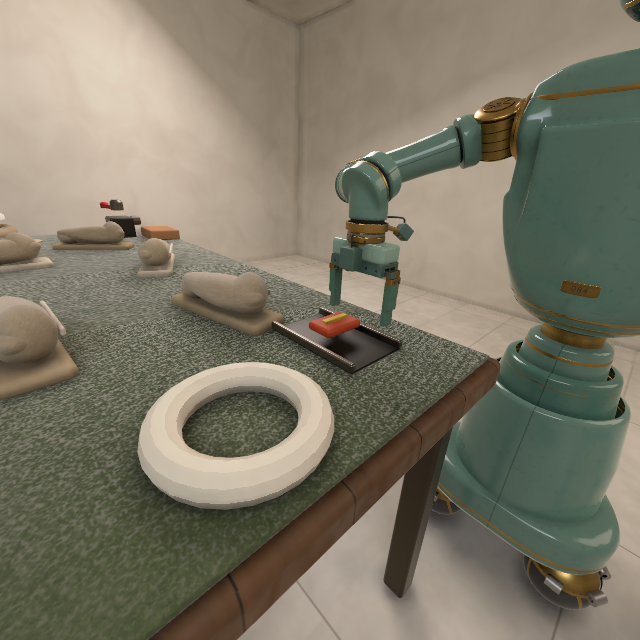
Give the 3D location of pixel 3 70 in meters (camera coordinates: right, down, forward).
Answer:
(-2.281, -1.798, 2.285)

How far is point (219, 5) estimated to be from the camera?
3054 mm

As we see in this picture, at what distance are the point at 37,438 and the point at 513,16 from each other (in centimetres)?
343.4

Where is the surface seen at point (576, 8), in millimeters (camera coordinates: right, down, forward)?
(1641, -1992, 2028)

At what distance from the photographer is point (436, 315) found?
8.795 feet

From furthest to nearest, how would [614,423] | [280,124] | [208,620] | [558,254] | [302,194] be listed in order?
[302,194], [280,124], [614,423], [558,254], [208,620]

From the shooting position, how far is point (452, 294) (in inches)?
121.72

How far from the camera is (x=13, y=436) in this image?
0.361 metres

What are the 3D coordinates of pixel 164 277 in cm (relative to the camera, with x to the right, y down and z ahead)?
(-46.7, -12.8, 95.1)

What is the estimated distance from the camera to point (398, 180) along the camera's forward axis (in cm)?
47.6

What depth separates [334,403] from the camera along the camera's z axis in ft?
1.438

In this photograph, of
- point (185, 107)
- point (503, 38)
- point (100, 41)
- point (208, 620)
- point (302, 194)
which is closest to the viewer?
point (208, 620)

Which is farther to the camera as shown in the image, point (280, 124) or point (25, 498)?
point (280, 124)

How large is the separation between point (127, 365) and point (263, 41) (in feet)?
13.989

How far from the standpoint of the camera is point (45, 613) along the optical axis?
21.8 cm

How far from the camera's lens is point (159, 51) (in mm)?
2854

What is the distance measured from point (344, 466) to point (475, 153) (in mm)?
699

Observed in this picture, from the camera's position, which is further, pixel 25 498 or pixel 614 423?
pixel 614 423

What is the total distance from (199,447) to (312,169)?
13.855 ft

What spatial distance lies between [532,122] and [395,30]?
3.213m

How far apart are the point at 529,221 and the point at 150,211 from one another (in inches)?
135.90

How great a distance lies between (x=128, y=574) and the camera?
0.790 ft

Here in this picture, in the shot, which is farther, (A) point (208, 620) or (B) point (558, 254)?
(B) point (558, 254)
